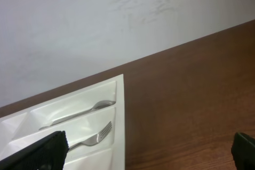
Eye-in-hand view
does the tool need to go right to center on the fork at (x=94, y=137)
[A] No
[B] Yes
[A] No

does the tool need to go right to center on the tray at (x=118, y=114)
[A] Yes
[B] No
[B] No

Quick check: fingertips to the fork at (x=94, y=137), along the approach axis, how far?
[A] 7.7 inches
[B] 16.5 inches
[A] 7.7 inches

How deep is the tray at (x=118, y=114) relative to the fingertips, in the gripper's pointing direction?
[A] 4.8 inches
[B] 8.0 inches
[B] 8.0 inches

